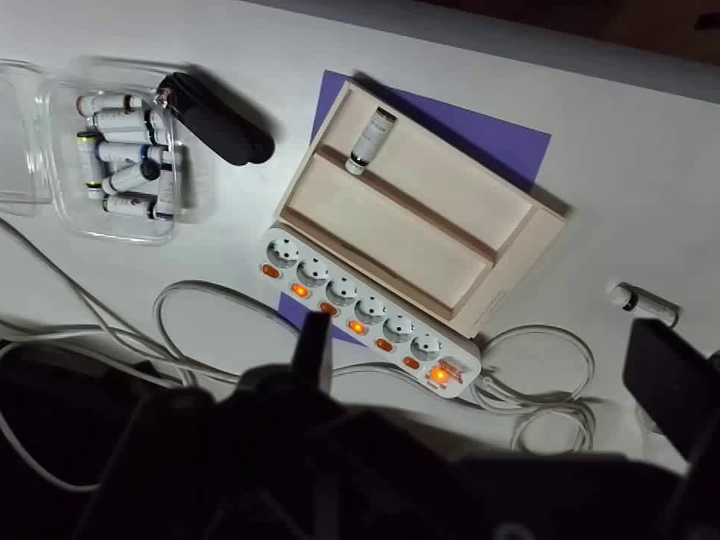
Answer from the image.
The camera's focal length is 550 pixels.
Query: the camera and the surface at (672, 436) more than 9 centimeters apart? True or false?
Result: true
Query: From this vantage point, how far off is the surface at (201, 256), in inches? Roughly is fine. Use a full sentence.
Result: Seen from the camera, the surface at (201, 256) lies at a depth of 28 inches.
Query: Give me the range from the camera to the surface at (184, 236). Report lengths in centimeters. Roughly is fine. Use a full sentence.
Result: The depth of the surface at (184, 236) is 71 centimeters.
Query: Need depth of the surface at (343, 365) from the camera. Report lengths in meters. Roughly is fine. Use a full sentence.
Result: The camera sees the surface at (343, 365) at a depth of 0.76 meters.
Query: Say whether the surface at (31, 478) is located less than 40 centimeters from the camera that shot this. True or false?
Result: false
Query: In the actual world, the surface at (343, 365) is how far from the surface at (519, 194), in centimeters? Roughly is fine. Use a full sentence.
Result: The 3D distance between the surface at (343, 365) and the surface at (519, 194) comes to 33 centimeters.
